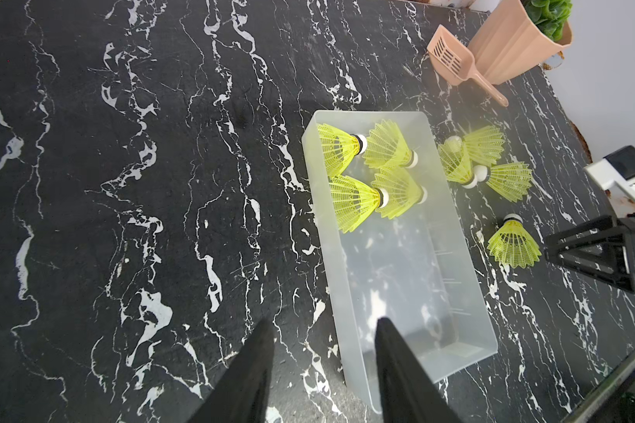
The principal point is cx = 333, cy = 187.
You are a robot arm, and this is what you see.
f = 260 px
Starting at the gripper's fingertips, how far do you go along each camera axis (x right, y down, z forward) to get to the pinched shuttlecock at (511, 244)? Answer in cm as x, y, z.
(29.2, 3.7, 31.4)
